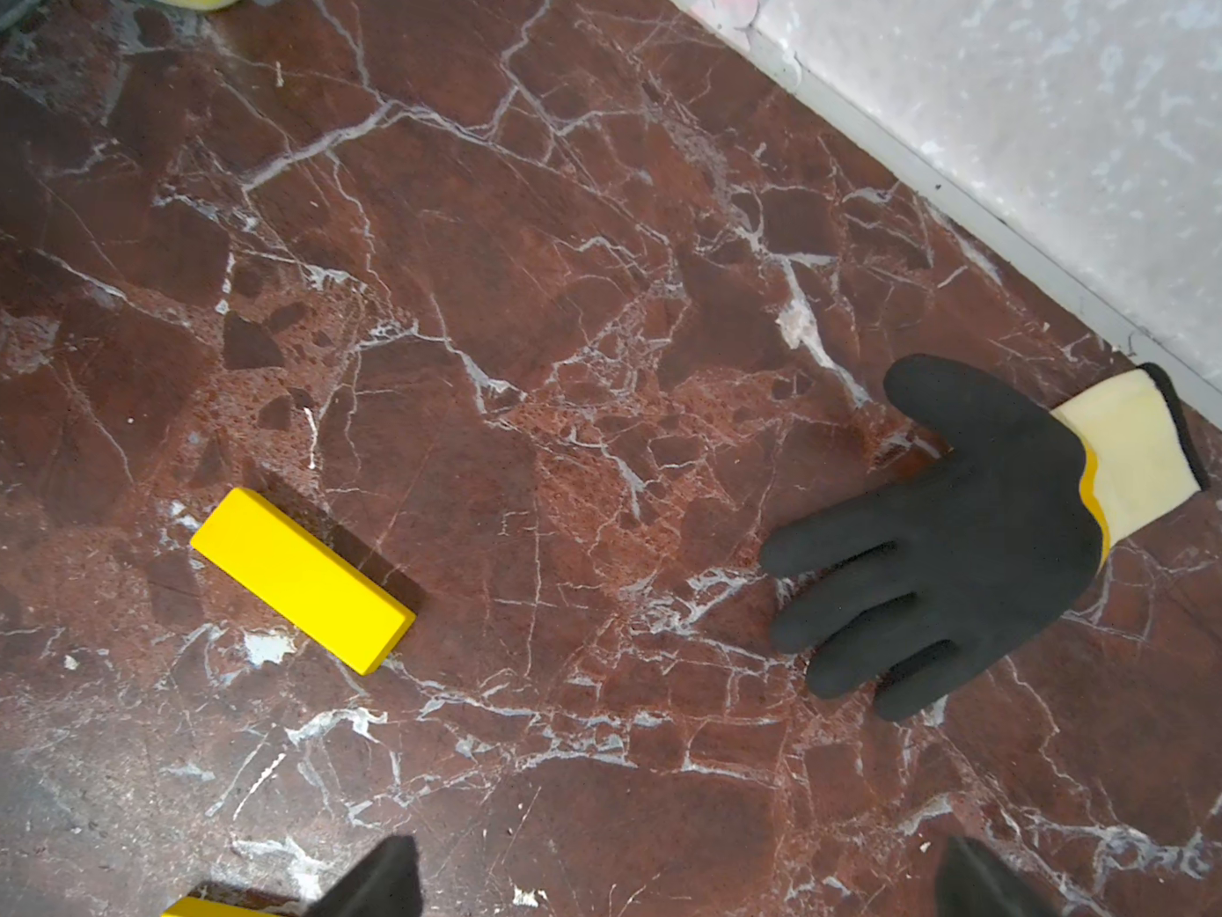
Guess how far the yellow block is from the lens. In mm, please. 258 millimeters
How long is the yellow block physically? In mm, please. 94 millimeters
